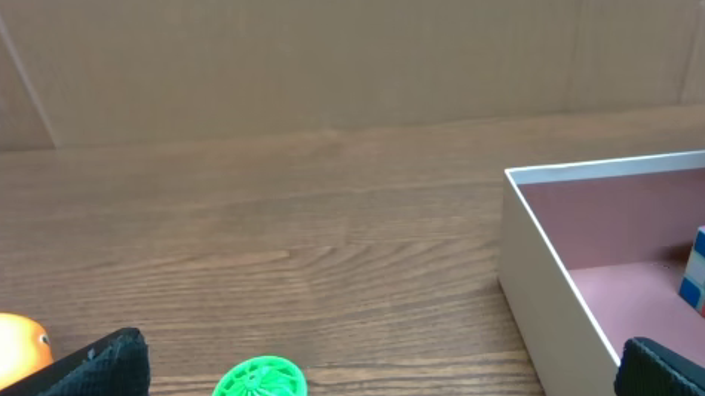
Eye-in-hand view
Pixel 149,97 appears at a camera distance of 23.2 in.
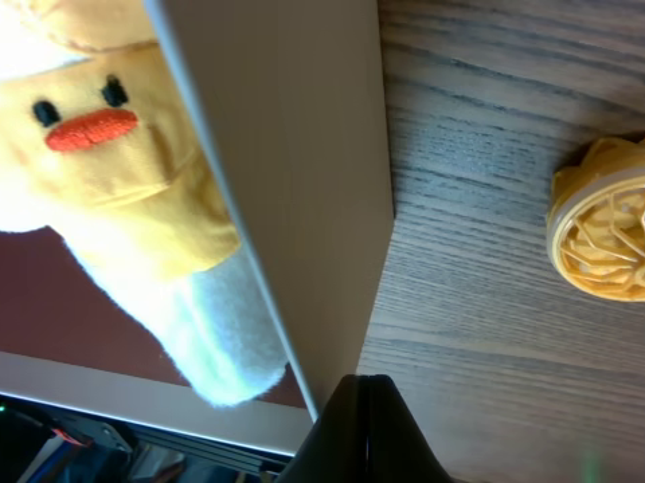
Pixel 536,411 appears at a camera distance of 9.3 in.
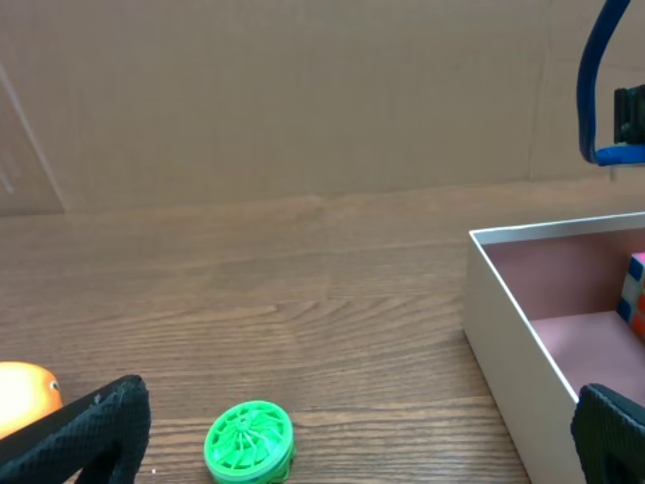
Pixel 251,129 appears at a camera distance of 22.3 in.
